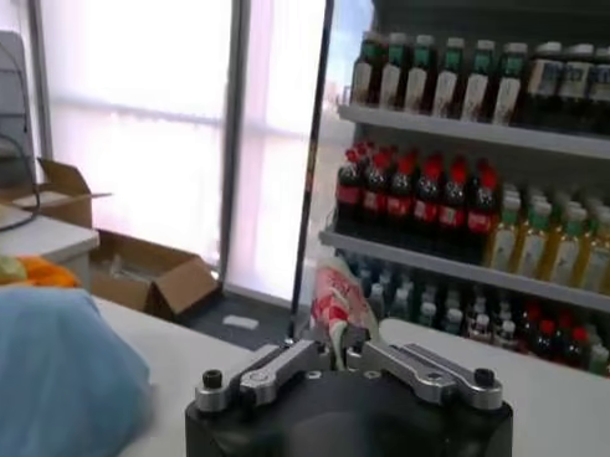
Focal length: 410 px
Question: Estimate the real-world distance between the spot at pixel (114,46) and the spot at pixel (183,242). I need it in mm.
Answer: Straight line: 1072 millimeters.

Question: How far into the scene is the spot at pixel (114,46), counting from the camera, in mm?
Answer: I'd estimate 2131 millimeters.

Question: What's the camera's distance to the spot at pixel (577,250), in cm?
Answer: About 100.2 centimeters.

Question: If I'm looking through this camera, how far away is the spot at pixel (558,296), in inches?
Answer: Roughly 40.3 inches from the viewpoint.

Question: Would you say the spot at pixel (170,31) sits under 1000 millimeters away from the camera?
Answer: no

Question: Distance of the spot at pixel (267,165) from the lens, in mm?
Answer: Somewhere near 1953 millimeters.

